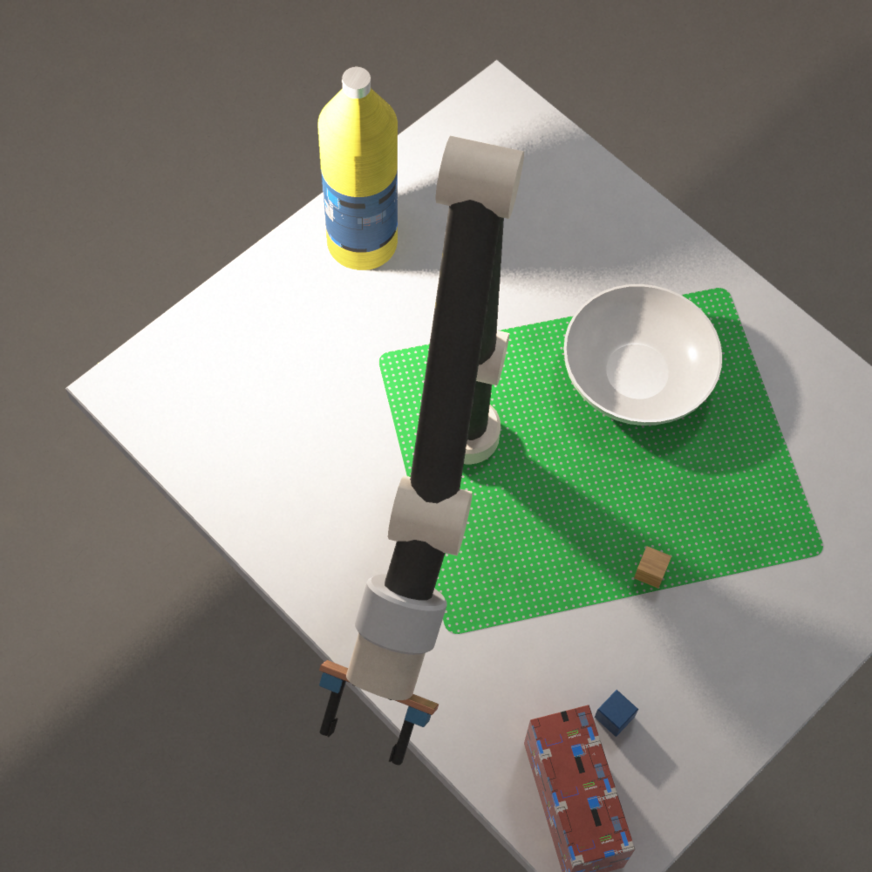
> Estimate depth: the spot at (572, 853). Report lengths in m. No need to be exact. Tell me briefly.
It's 1.5 m away.
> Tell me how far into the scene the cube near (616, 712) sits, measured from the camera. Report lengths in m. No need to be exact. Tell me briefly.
About 1.7 m.
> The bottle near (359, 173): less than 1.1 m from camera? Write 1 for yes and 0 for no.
0
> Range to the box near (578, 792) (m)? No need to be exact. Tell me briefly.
The box near (578, 792) sits about 1.6 m away.
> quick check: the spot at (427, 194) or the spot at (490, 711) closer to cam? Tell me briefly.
The spot at (490, 711) is in front.
